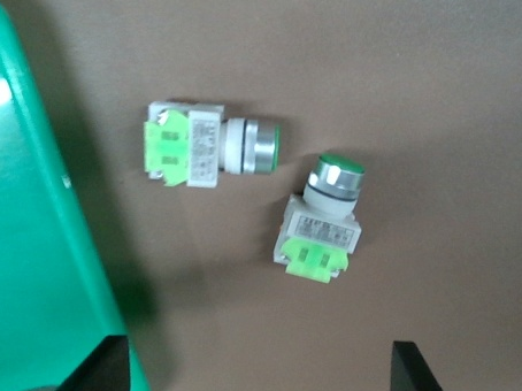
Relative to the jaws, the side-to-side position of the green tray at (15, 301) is 15.0cm to the left.
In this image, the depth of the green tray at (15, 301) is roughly 25.9cm.
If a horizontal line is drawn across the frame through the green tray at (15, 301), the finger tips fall below it.
